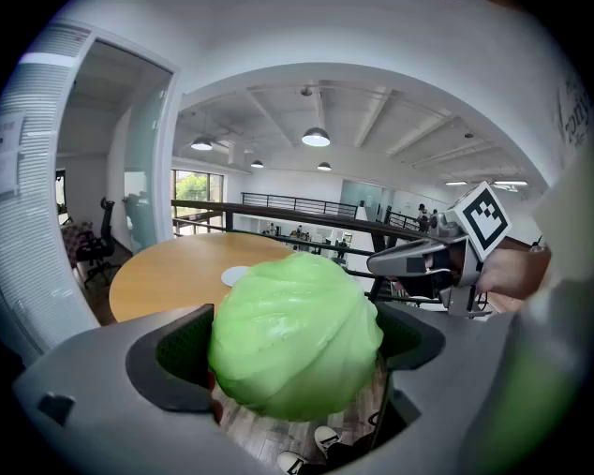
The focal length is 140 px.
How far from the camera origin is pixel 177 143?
2.85 meters

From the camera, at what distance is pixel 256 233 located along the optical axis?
1.14 m

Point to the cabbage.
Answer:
[296, 334]

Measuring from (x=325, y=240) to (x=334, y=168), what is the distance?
341.2cm

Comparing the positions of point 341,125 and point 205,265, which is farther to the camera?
point 341,125

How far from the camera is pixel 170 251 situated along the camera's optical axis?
2.140 feet

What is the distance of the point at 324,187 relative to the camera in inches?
246.88

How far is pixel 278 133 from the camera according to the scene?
4683 millimetres

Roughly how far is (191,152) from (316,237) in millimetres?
6232

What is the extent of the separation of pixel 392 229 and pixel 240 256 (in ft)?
3.31

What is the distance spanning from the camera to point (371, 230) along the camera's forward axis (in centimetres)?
91.4

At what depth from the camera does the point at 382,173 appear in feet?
18.25

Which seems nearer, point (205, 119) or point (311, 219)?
point (311, 219)

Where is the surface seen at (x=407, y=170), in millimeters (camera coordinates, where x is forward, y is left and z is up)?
(5211, -5103, 3122)

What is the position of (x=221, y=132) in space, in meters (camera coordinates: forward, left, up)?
(3.840, 2.585, 3.614)

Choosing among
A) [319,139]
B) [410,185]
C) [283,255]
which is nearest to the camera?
[283,255]

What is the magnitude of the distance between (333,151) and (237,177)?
4.74 meters

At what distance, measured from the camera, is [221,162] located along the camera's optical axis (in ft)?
16.14
